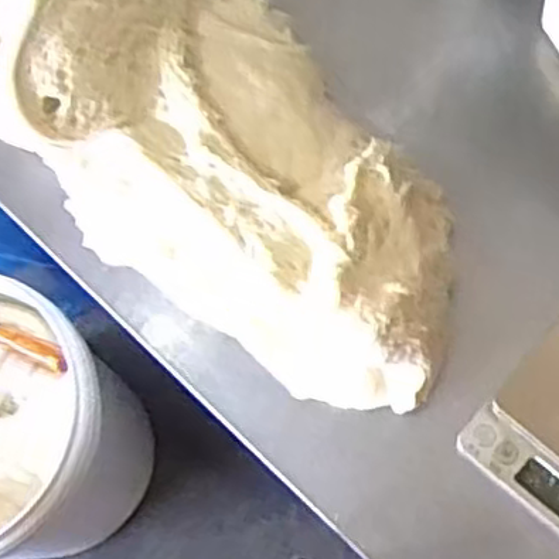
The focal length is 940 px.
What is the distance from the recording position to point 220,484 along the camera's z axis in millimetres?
1270

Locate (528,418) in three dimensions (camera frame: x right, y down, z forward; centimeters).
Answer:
(11.5, 6.4, 42.0)

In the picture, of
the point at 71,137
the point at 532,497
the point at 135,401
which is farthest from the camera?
the point at 135,401

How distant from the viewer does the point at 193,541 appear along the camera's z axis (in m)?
1.260

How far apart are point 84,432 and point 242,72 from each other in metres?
0.578

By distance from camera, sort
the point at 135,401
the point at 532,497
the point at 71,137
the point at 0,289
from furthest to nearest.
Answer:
1. the point at 135,401
2. the point at 0,289
3. the point at 71,137
4. the point at 532,497

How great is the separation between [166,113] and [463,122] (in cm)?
14.8

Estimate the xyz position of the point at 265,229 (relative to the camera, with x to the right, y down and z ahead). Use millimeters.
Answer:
(-6, -23, 442)

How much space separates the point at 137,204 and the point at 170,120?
0.142ft

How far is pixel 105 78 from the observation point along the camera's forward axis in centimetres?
46.1

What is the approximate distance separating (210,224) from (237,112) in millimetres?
58

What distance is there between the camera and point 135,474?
1242 millimetres

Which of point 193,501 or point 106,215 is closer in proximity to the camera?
point 106,215

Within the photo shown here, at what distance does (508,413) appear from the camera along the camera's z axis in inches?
16.58

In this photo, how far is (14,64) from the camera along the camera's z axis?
0.451 m

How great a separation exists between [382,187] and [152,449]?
88.3 cm

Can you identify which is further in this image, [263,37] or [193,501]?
[193,501]

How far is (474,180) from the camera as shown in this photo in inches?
18.49

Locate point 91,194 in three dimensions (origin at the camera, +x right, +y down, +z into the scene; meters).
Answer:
(-0.093, -0.042, 0.489)

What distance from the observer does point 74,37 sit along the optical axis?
1.484ft

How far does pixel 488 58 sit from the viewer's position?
48.9 centimetres

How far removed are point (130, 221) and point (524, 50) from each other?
222 millimetres
